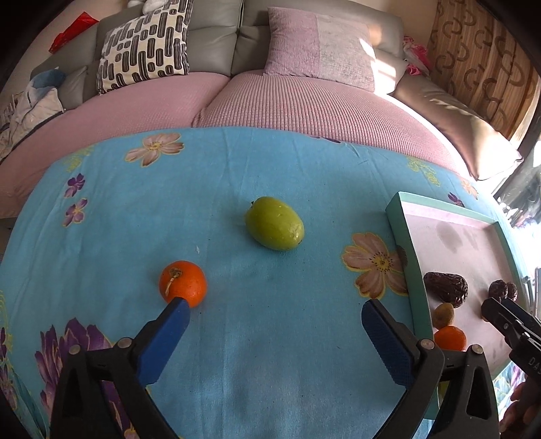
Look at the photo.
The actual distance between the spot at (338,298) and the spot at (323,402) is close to 85 mm.
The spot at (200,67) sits 560 mm from the camera.
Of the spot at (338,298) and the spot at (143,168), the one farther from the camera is the spot at (143,168).
